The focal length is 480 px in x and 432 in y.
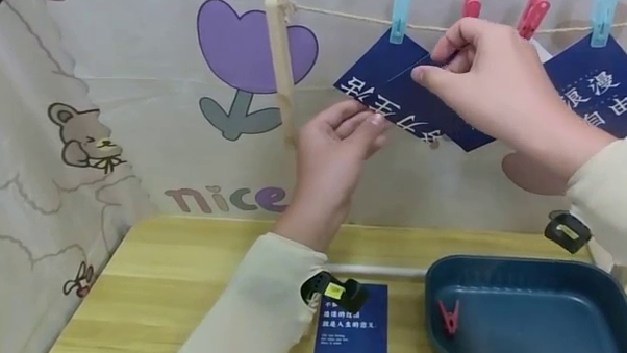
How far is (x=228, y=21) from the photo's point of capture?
0.538 meters

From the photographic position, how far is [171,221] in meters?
0.829

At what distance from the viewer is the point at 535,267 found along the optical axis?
0.691 metres

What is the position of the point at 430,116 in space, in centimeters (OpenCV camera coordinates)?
(12.9, -7.3, 52.1)

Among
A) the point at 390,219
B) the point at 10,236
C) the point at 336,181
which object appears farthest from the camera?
the point at 390,219

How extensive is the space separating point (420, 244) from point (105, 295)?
46.8 centimetres

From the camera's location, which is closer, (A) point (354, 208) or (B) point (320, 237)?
(B) point (320, 237)

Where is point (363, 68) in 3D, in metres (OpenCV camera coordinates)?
(0.050, -0.121, 0.478)

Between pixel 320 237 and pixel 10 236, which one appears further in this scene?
pixel 10 236

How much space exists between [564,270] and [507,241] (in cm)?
8.6

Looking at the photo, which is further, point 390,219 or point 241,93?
point 390,219

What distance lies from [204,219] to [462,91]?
22.50 inches

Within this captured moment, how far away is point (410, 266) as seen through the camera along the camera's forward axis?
723 millimetres

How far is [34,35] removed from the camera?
564mm

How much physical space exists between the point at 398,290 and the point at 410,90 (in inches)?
13.68

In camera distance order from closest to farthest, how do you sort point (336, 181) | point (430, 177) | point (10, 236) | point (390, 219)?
point (336, 181) < point (10, 236) < point (430, 177) < point (390, 219)

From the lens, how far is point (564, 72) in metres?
0.446

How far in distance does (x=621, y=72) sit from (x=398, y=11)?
22.4 centimetres

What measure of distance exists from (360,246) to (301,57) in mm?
355

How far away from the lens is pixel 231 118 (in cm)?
65.6

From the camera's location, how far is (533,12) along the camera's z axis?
40.6 cm

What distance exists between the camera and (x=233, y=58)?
1.889 feet

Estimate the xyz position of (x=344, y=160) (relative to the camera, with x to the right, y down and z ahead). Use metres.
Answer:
(0.028, -0.016, 0.441)
